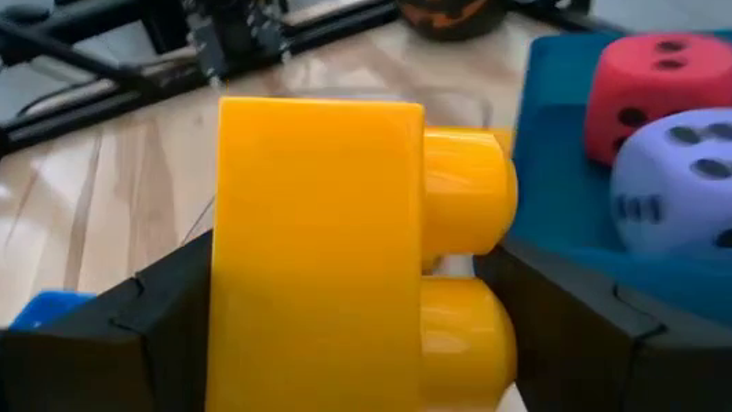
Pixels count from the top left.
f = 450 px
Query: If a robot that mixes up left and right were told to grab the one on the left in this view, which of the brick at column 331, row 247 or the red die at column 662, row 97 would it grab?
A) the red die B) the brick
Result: A
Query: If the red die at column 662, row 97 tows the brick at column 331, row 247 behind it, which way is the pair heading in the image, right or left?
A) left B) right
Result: B
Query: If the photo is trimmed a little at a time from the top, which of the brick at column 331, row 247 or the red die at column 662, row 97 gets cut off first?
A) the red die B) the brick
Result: A
